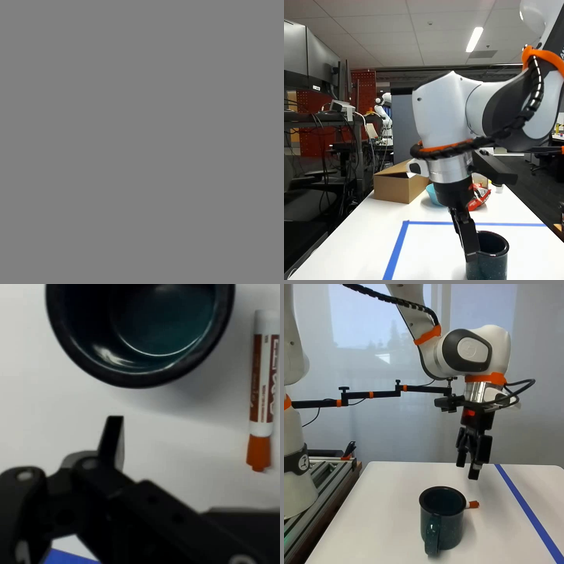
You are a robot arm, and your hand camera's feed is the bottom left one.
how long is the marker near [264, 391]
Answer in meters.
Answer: 0.121 m
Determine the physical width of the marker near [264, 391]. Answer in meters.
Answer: 0.019 m
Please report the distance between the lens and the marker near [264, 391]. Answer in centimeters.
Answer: 26.1 cm
